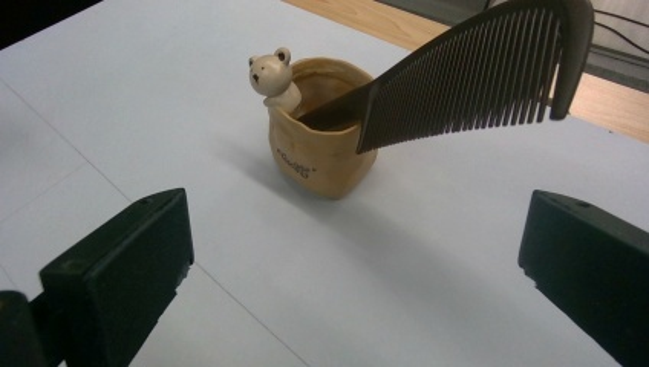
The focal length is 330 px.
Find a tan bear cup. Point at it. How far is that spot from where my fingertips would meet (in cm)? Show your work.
Where the fingertips would meet: at (350, 202), depth ≈ 11.2 cm
Tan bear cup: at (319, 159), depth ≈ 21.9 cm
Forward = object depth - fingertip depth = 21.9 - 11.2 = 10.7 cm
Right of the fingertips ≈ -1.2 cm
Down from the fingertips ≈ -2.2 cm
Distance = √(forward² + right² + down²) = √(10.7² + (-1.2)² + (-2.2)²) = 11.0 cm
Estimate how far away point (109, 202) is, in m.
0.272
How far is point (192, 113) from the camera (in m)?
0.323
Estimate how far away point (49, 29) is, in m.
0.416
